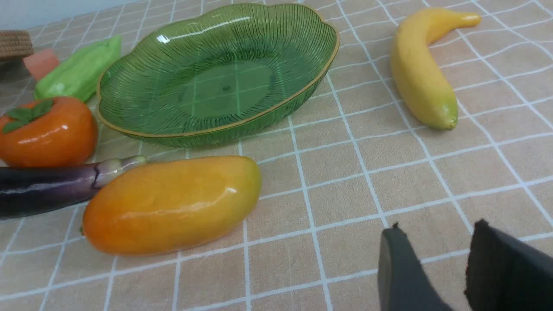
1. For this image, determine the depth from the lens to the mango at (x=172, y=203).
24.9cm
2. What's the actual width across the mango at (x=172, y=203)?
6.0cm
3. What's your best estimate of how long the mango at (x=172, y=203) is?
11.7cm
